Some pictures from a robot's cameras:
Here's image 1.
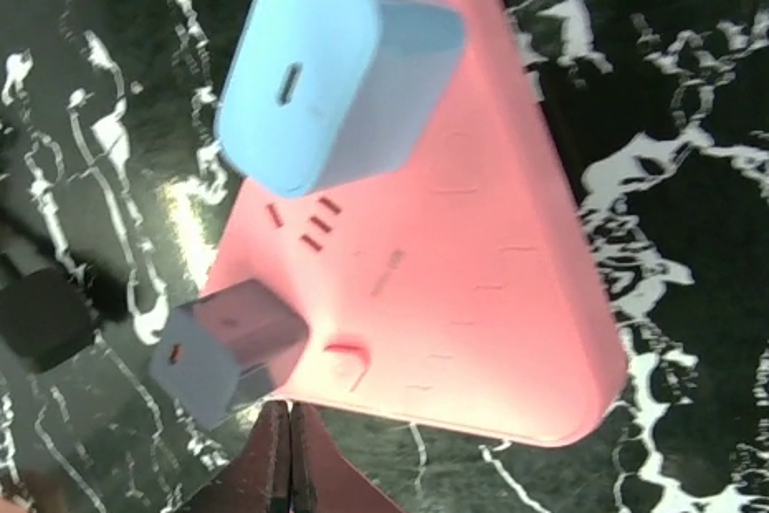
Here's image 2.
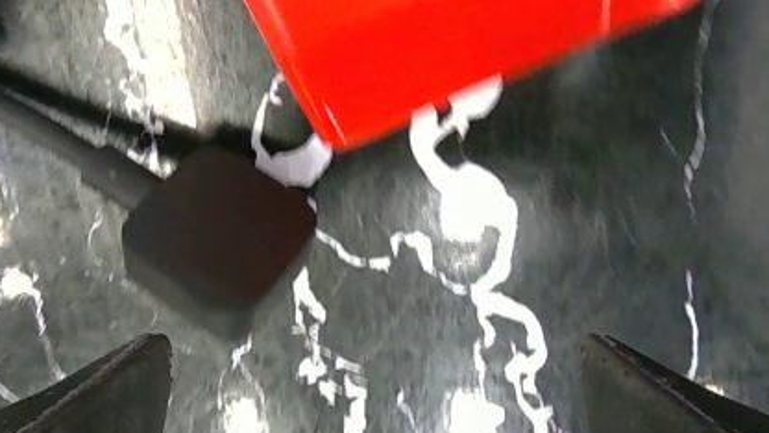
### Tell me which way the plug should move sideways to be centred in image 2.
right

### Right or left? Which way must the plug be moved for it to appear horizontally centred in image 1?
right

